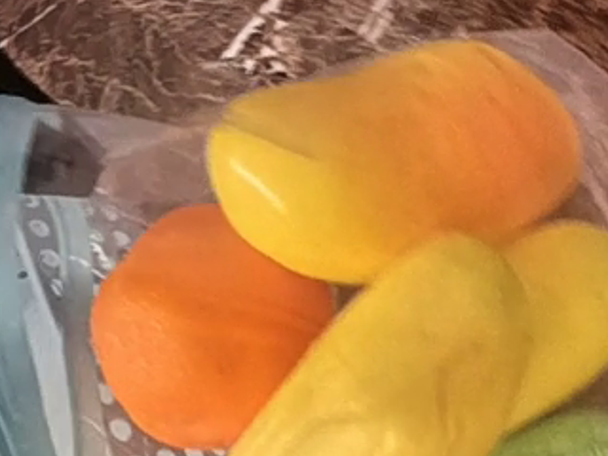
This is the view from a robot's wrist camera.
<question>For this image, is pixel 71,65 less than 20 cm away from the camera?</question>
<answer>nope</answer>
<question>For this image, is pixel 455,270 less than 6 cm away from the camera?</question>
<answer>nope</answer>
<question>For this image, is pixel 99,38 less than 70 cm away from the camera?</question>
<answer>yep</answer>
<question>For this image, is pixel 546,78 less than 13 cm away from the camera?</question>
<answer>nope</answer>
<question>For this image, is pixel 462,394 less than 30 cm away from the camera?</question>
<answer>yep</answer>
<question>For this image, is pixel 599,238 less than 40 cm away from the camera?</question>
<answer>yep</answer>
